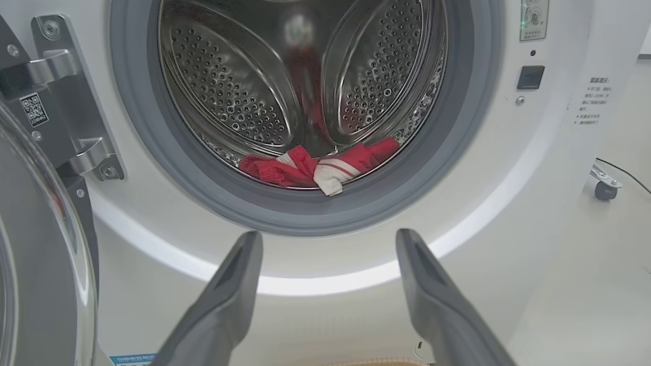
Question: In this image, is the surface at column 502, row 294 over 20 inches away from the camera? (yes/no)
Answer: no

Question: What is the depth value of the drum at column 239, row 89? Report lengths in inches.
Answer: 23.5 inches

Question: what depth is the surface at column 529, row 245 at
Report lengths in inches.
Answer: 14.7 inches

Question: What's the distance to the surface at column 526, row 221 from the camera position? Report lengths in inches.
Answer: 13.9 inches

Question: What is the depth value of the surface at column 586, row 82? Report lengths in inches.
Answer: 10.8 inches

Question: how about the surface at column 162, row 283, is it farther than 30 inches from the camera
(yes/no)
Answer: no

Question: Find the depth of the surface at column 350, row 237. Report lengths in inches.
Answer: 14.1 inches

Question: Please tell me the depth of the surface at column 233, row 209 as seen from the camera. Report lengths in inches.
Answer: 12.7 inches

